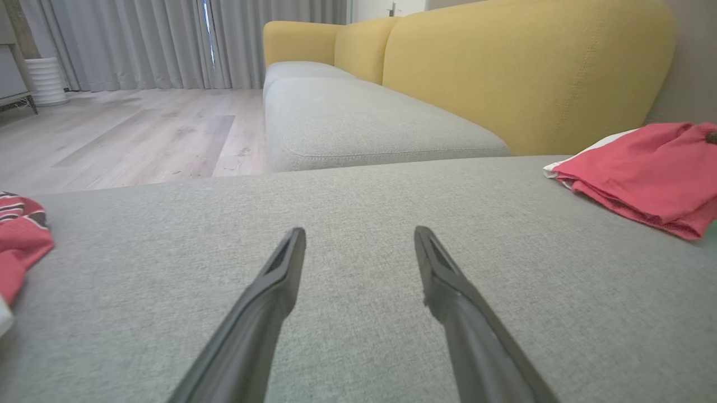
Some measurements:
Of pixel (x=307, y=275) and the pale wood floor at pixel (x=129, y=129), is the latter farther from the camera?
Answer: yes
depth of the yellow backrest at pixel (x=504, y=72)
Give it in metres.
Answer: The depth is 0.709 m.
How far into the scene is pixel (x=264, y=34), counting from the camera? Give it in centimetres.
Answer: It's 232.8 cm away.
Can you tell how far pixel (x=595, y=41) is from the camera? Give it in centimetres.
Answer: I'd say 52.3 cm.
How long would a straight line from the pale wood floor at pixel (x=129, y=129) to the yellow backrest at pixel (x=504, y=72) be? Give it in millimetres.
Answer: My estimate is 2051 mm.
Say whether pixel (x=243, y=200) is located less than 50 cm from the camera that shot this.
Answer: yes
